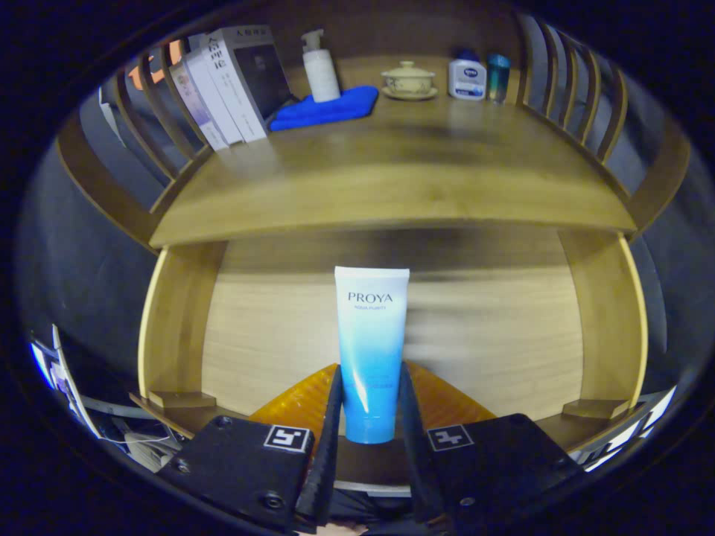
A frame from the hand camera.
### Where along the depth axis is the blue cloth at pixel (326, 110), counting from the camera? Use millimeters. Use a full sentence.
The camera is separated from the blue cloth at pixel (326, 110) by 248 millimeters.

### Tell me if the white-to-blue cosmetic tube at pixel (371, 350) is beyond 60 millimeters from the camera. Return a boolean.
True

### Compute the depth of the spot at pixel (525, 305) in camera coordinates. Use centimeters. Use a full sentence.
The spot at pixel (525, 305) appears at a camera distance of 21.5 centimeters.

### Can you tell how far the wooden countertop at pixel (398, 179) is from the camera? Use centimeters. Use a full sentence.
Measured from the camera, the wooden countertop at pixel (398, 179) is 17.2 centimeters away.

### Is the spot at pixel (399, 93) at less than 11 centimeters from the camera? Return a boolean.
False

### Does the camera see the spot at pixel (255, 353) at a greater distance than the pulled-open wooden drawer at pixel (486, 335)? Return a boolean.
True

